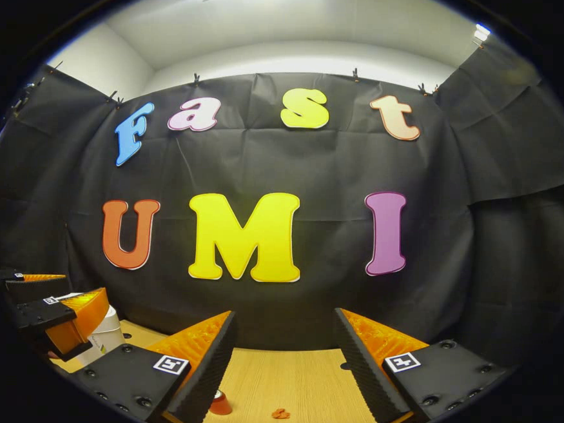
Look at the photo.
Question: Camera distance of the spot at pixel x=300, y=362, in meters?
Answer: Approx. 0.538 m.

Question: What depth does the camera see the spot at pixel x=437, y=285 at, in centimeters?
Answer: Approx. 57.0 cm.

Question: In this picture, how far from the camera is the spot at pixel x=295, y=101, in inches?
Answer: Approx. 30.7 in.

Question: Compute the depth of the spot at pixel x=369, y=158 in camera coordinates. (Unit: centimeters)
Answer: Approx. 69.2 cm.

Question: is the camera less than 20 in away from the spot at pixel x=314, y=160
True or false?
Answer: False.

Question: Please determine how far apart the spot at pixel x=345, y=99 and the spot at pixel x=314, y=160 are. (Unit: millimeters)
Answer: Approx. 435 mm.

